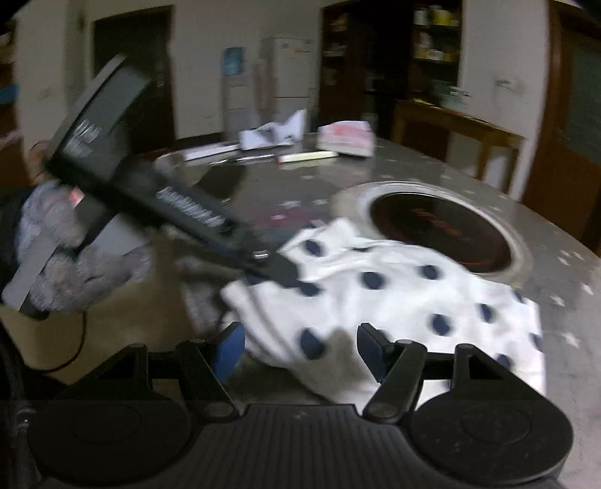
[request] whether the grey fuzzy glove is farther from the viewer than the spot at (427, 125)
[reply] no
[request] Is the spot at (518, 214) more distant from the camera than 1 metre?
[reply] no
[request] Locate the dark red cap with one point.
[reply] I'd need a view that shows the dark red cap, and this one doesn't.
